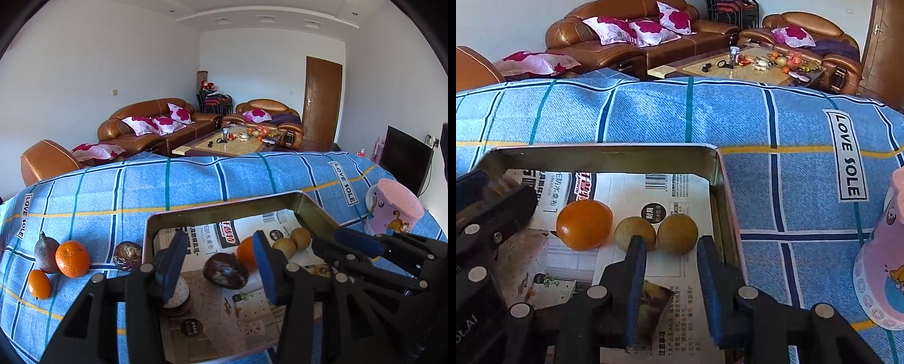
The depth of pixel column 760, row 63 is 59.9 inches.
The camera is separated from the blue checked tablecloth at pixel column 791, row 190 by 8.2 inches.
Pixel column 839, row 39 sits 95.9 inches from the camera.
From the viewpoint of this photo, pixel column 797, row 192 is 8.1 inches away.
